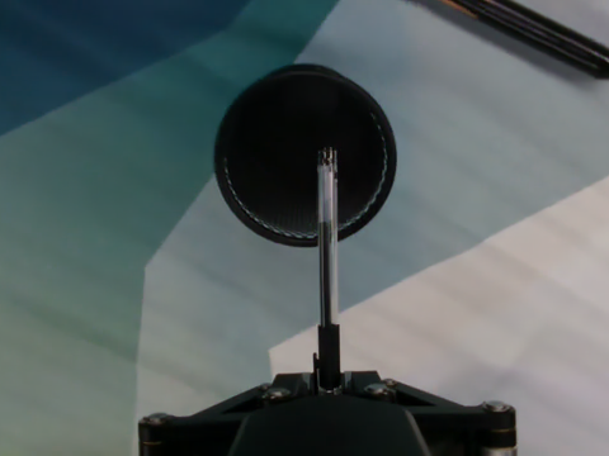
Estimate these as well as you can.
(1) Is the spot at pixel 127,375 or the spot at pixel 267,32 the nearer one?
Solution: the spot at pixel 267,32
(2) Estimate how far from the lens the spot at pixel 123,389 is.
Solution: 43.9 cm
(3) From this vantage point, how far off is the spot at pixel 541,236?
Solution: 40.3 cm
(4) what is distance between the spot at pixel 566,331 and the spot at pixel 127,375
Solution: 33.3 cm
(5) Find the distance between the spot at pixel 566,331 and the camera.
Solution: 42.9 cm
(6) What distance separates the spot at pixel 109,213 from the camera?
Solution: 39.4 cm
